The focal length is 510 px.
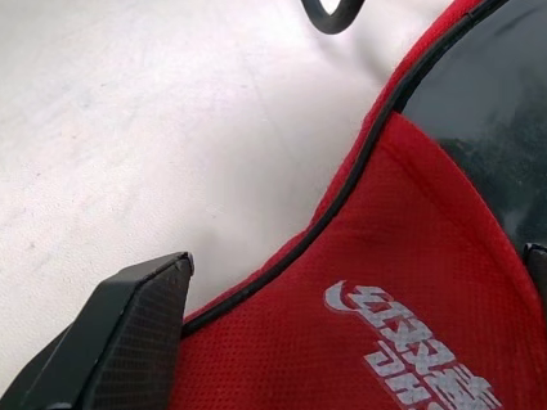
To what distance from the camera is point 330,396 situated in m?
0.089

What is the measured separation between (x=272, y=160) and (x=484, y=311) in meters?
0.066

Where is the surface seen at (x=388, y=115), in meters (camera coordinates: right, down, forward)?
(0.029, -0.023, 0.127)

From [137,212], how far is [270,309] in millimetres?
53

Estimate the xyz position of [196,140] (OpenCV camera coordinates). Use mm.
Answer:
(-21, -18, 143)

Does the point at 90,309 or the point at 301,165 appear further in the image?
the point at 301,165

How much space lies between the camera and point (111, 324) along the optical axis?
0.070 meters

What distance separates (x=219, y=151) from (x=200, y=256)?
3.1 centimetres

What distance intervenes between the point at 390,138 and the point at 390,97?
0.037 feet

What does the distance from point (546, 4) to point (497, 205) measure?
5.4cm

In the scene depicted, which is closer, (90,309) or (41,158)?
(90,309)

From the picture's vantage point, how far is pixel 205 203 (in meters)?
0.133

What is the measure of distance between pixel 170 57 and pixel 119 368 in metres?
0.114

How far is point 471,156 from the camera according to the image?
113 mm

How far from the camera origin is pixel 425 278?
0.102 m

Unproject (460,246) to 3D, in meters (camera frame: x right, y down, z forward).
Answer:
(0.038, 0.008, 0.101)

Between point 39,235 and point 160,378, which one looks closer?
point 160,378

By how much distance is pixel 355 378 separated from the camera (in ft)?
0.292

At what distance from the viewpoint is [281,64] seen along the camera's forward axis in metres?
0.151

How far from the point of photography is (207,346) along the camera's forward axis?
9.6 cm

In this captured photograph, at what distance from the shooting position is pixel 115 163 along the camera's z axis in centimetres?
14.3
